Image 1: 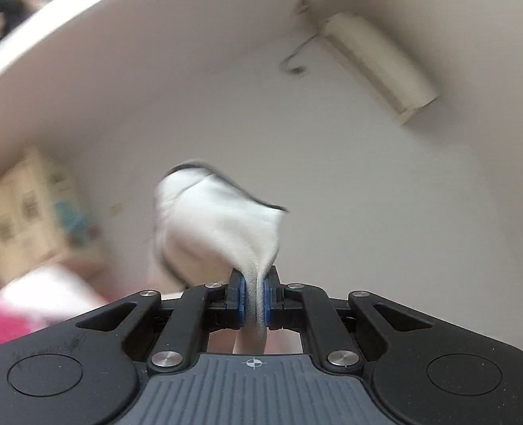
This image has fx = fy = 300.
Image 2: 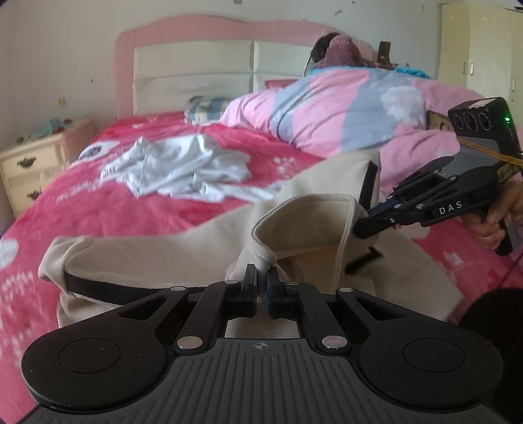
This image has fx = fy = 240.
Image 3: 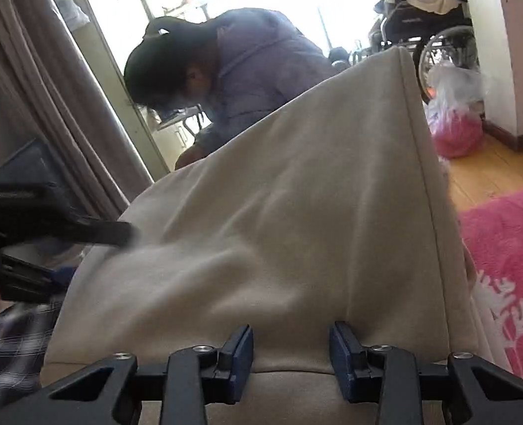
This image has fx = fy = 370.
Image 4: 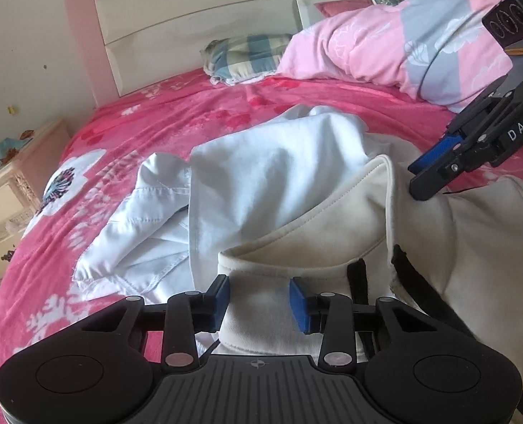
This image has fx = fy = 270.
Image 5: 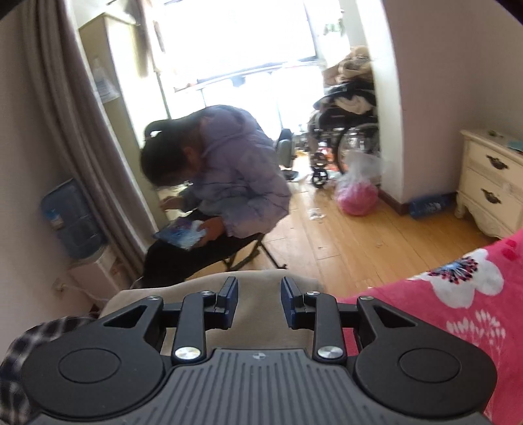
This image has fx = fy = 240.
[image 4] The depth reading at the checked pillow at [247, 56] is 0.56 meters.
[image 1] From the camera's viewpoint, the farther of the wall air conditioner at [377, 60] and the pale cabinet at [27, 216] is the wall air conditioner.
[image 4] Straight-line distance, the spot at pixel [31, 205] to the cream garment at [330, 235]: 0.80 meters.
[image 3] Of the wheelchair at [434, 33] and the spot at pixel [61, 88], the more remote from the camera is the wheelchair at [434, 33].
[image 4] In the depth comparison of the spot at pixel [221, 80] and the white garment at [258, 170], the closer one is the white garment at [258, 170].
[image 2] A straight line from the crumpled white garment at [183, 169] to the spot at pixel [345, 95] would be 0.44 meters long.
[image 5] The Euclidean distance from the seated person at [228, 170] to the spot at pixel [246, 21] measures 2.42 meters.
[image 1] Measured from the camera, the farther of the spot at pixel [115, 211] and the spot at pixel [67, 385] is the spot at pixel [115, 211].
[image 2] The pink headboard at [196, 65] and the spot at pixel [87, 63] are 0.67 meters apart.
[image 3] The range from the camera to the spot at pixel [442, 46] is 1.44 meters.
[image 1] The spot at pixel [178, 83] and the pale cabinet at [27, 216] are 1.03 meters apart.
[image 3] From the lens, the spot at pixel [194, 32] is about 0.78 meters away.
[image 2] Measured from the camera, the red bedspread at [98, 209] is 0.41 meters away.
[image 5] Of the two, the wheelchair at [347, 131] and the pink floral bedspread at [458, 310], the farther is the wheelchair.
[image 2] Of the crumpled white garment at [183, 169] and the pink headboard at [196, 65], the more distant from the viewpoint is the pink headboard.
